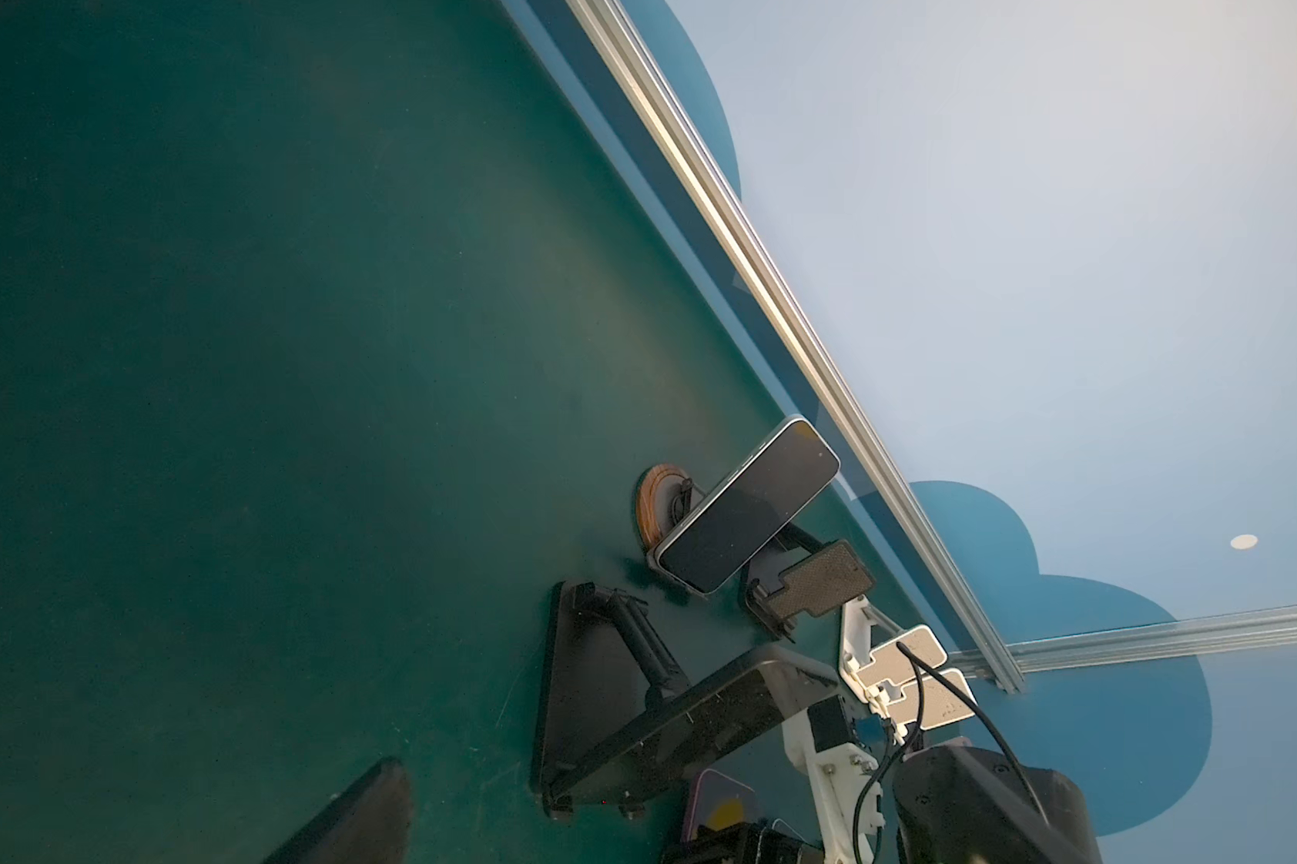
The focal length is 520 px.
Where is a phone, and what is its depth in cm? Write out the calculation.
Location: (790, 469)
Edges: (674, 579), (821, 438)
Size in pixels = √((821 - 674)² + (579 - 438)²) = 204 px
Actual size ≈ 14.4 cm
Distance from the camera = focal length × actual size / size in pixels = 520 × 14.4 / 204 = 36.7 cm
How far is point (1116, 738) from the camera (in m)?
0.723
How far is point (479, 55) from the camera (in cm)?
41.0
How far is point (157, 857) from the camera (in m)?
0.168
